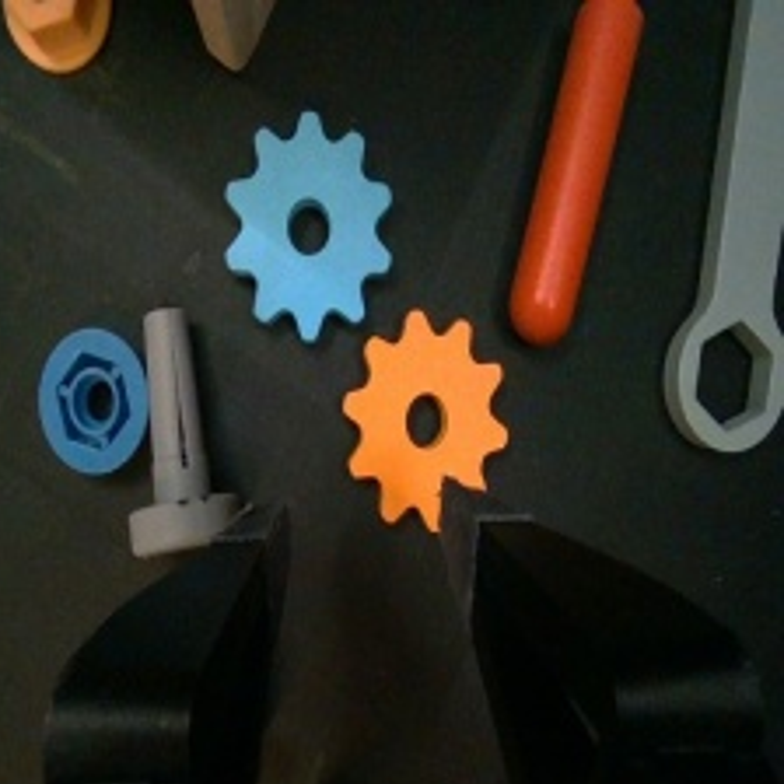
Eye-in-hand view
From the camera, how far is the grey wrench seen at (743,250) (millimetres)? About 178 mm from the camera.
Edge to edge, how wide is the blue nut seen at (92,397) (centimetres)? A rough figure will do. About 3 cm across.
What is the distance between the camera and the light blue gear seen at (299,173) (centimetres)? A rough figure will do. Its depth is about 18 cm.
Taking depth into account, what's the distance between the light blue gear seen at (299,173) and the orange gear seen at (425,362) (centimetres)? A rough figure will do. ~6 cm
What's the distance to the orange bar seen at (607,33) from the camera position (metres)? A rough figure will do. Its depth is about 0.16 m.
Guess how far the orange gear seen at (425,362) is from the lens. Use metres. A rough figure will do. 0.18 m from the camera.
